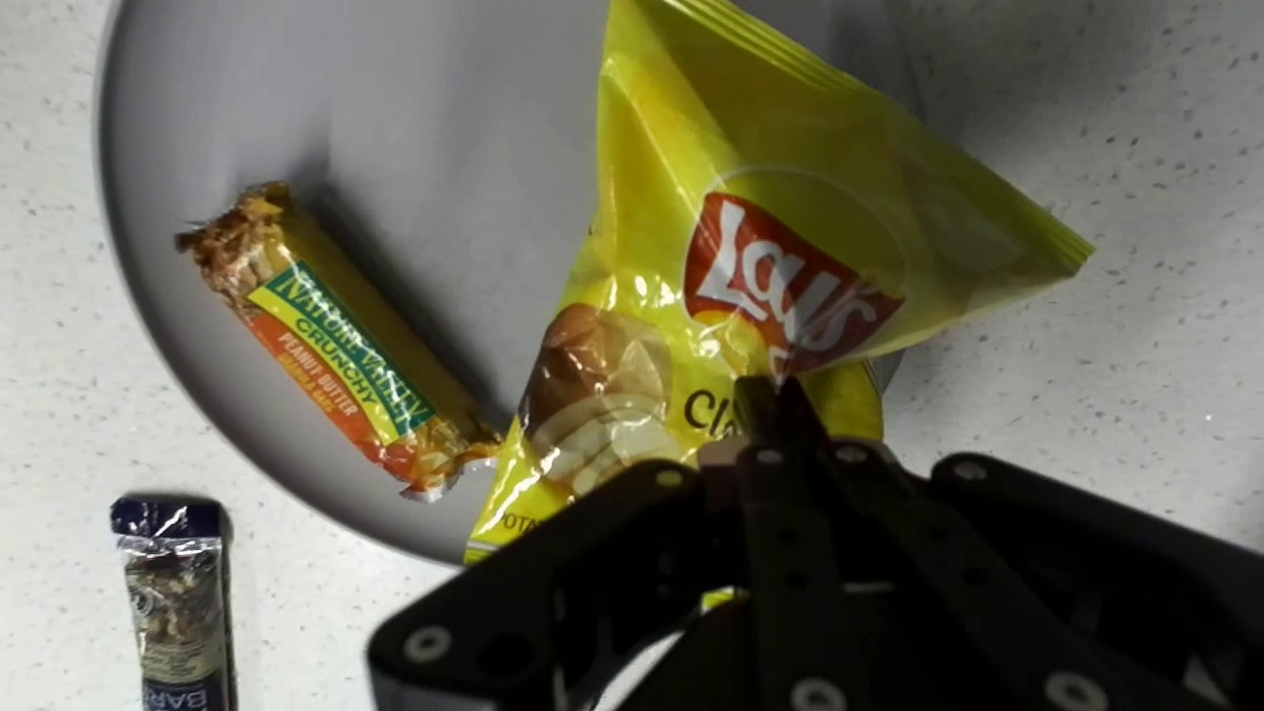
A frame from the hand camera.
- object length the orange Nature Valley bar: 4.6 in
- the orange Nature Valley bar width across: 1.6 in
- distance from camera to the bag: 6.3 in
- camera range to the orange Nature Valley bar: 9.3 in
